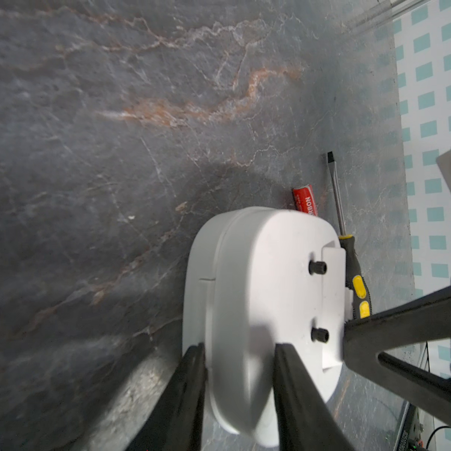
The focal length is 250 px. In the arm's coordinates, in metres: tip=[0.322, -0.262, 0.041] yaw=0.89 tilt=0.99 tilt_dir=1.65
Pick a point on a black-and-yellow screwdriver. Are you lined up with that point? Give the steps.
Black-and-yellow screwdriver: at (338, 203)
Where the gripper would land, going straight down: (235, 361)
Gap right in the picture: about 0.159 m
Gap up in the picture: about 0.084 m
Picture right, in the arm's axes = (cos(yaw), sin(yaw)) = (cos(0.89), sin(0.89)) = (0.629, 0.777)
Picture up, in the arm's axes = (-sin(yaw), cos(yaw)) = (-0.777, 0.629)
Move = gap right * picture right + gap up * picture up = 0.159 * (0.629, 0.777) + 0.084 * (-0.777, 0.629) = (0.035, 0.176) m
Goal = tip + move = (0.322, -0.262) + (0.035, 0.176) = (0.357, -0.086) m
Distance to move = sqrt(0.035^2 + 0.176^2) = 0.179 m
Lined up (within 0.02 m)? 0.179 >= 0.02, so no
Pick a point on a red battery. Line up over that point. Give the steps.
Red battery: at (305, 200)
Where the gripper would land, going straight down: (235, 361)
Gap right in the picture: about 0.093 m
Gap up in the picture: about 0.076 m
Picture right, in the arm's axes = (cos(yaw), sin(yaw)) = (cos(0.89), sin(0.89)) = (0.629, 0.777)
Picture up, in the arm's axes = (-sin(yaw), cos(yaw)) = (-0.777, 0.629)
Move = gap right * picture right + gap up * picture up = 0.093 * (0.629, 0.777) + 0.076 * (-0.777, 0.629) = (-0.001, 0.120) m
Goal = tip + move = (0.322, -0.262) + (-0.001, 0.120) = (0.321, -0.142) m
Distance to move = sqrt((-0.001)^2 + 0.120^2) = 0.120 m
Lined up before the move (within 0.02 m)? 0.120 >= 0.02, so no
